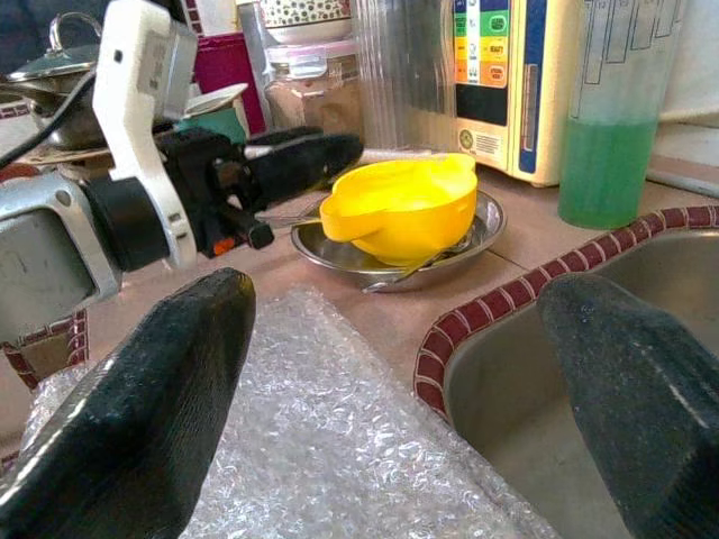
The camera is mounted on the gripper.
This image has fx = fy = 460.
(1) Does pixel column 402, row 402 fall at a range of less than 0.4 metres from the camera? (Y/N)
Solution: Y
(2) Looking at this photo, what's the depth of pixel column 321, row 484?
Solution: Estimated at 0.169 metres.
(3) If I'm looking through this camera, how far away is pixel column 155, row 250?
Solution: Somewhere near 0.209 metres.
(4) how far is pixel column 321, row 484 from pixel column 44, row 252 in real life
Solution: That's roughly 0.142 metres.
